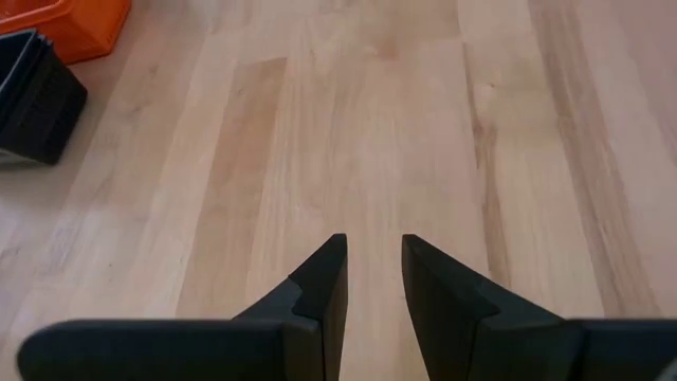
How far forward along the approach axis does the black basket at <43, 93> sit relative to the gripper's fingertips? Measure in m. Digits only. 0.213
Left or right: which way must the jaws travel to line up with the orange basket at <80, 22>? left
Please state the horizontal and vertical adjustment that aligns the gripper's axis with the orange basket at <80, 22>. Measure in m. 0.268 left, then 0.100 up
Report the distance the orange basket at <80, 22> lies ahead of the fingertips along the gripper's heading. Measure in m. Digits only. 0.274
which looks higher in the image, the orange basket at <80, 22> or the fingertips the orange basket at <80, 22>
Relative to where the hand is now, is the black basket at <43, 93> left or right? left
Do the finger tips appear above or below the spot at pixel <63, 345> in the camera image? above
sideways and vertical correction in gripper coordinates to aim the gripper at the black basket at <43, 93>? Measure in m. 0.273 left, then 0.036 up
